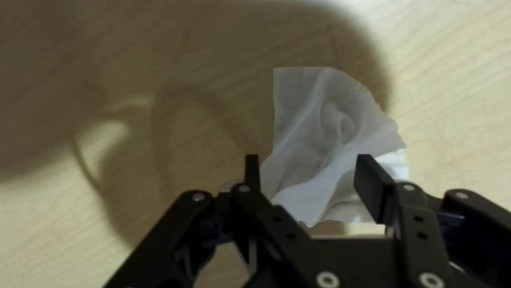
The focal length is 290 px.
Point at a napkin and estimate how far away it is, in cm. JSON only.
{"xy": [311, 132], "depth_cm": 19.2}
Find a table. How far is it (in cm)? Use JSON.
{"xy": [455, 172], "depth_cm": 20.6}
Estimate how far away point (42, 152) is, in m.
0.224
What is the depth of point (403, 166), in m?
0.202
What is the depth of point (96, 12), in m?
0.189
